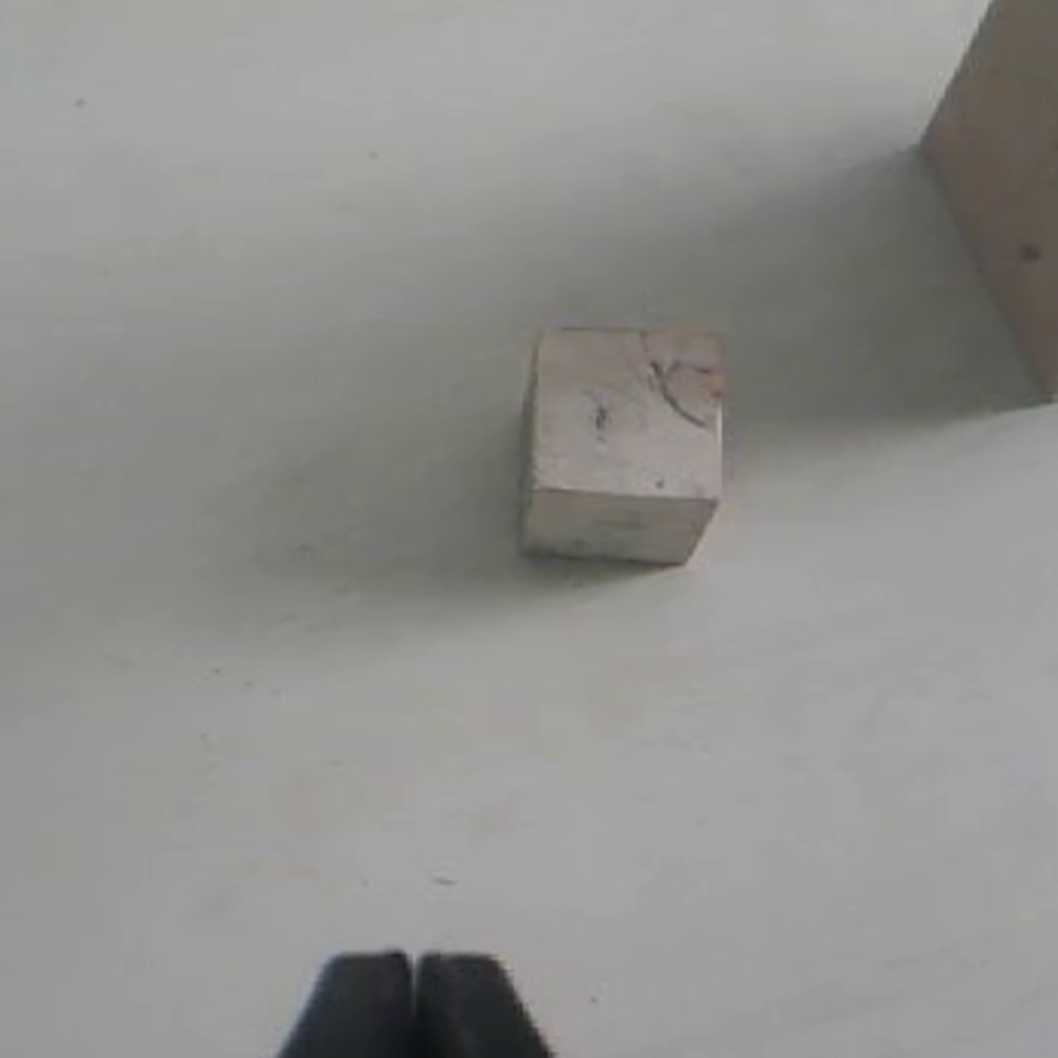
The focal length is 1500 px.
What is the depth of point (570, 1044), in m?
0.319
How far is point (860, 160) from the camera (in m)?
0.385
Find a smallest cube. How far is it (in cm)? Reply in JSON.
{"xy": [622, 475], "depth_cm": 31.6}
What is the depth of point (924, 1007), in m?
0.321
